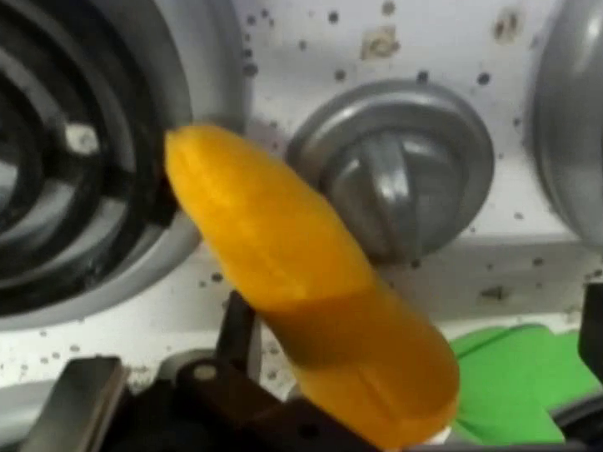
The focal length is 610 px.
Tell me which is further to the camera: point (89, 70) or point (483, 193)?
point (483, 193)

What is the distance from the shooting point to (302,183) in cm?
13.4

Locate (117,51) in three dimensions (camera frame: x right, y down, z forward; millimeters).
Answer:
(-35, -33, 117)

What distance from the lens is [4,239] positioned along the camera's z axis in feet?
0.475

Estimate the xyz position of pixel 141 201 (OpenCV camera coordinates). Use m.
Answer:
(-0.036, -0.006, 0.138)

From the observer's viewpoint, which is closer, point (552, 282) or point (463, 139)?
point (463, 139)

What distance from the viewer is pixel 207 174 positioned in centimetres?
12.3

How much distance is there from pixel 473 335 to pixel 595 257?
4.0 cm

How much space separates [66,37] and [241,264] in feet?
0.178

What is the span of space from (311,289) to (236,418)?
0.037 m

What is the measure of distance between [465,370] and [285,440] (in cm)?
10.2

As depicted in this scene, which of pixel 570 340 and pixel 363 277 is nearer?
pixel 363 277

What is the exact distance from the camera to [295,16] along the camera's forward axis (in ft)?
0.389

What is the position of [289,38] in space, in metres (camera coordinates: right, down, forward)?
(-0.002, -0.037, 0.122)

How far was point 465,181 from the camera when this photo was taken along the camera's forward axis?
0.140 m

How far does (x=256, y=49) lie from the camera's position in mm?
124

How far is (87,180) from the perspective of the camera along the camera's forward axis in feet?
0.440

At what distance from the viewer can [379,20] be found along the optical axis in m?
0.119

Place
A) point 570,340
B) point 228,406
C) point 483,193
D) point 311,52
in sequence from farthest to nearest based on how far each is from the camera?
point 570,340 → point 483,193 → point 311,52 → point 228,406

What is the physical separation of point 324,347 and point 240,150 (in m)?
0.046

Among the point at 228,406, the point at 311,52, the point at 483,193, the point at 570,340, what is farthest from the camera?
the point at 570,340

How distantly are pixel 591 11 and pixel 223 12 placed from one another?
70 millimetres

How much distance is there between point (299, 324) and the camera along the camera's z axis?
13.1cm
